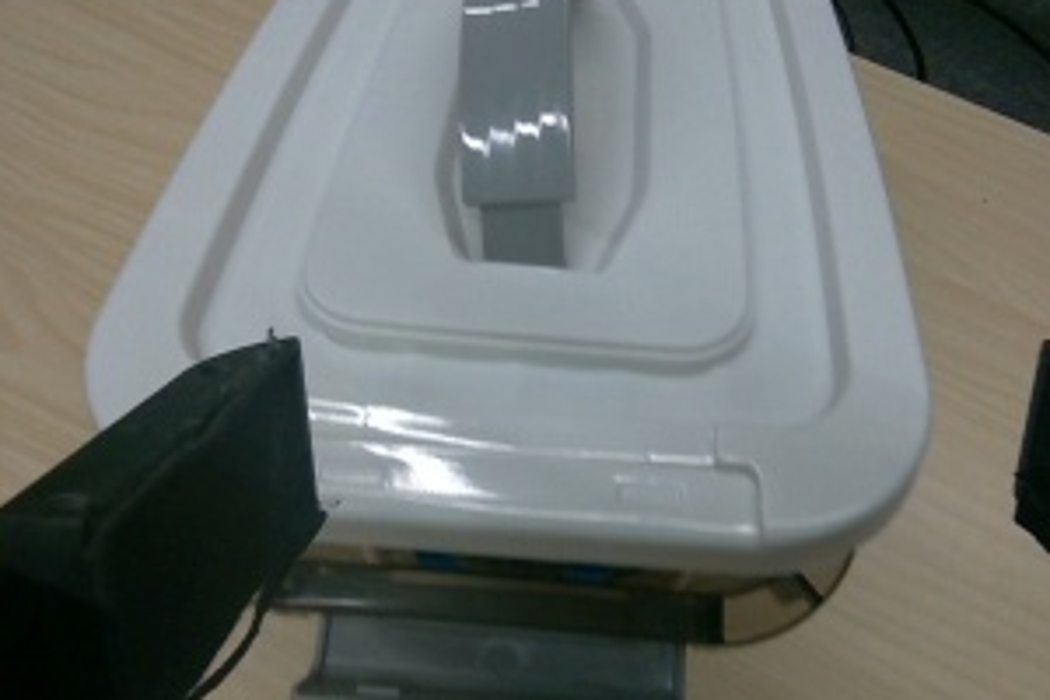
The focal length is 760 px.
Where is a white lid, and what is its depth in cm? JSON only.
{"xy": [645, 407], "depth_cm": 18.2}
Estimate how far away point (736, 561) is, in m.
0.157
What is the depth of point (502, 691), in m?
0.174
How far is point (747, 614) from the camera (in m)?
0.165
